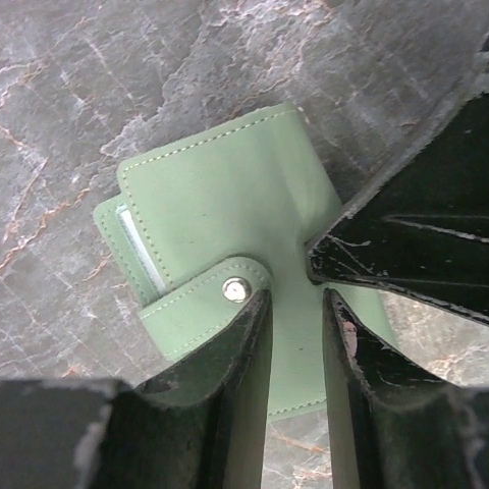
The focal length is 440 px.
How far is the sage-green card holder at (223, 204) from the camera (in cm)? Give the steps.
Actual span ≈ 10.3 cm
Edge pixels: (184, 139), (309, 410)
Span in pixels = sqrt((309 - 184)^2 + (410 - 139)^2) = 298 px
Distance from the camera = focal length * actual span / span in pixels = 440 * 10.3 / 298 = 15.2 cm
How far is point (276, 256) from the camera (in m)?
0.149
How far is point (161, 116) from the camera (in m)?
0.161
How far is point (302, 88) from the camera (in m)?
0.160
